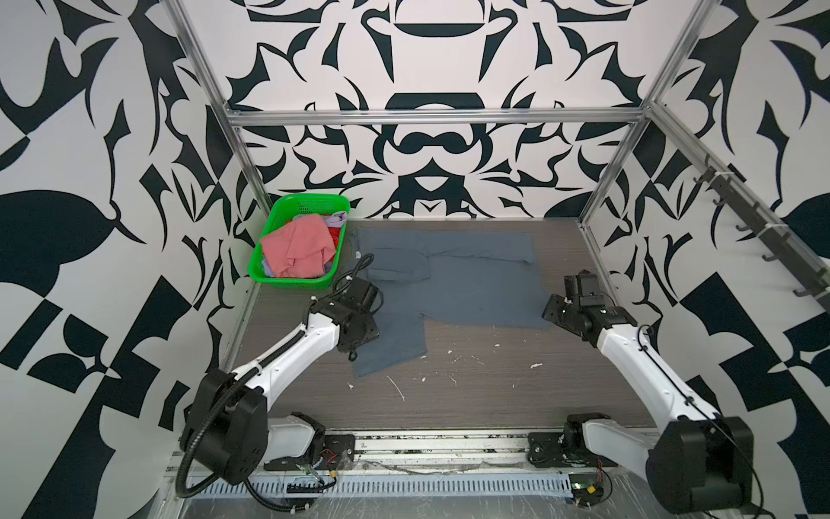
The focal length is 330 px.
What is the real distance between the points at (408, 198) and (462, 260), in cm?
31.4
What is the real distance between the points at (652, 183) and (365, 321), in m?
0.89
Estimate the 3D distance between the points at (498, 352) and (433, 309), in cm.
22.0
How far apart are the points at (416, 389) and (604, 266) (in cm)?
79.9
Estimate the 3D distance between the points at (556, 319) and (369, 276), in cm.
56.2
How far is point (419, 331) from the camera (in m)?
0.95
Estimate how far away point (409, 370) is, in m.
0.88
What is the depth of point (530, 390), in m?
0.85
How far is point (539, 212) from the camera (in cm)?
126.7
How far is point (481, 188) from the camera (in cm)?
117.8
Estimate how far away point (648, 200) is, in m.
0.95
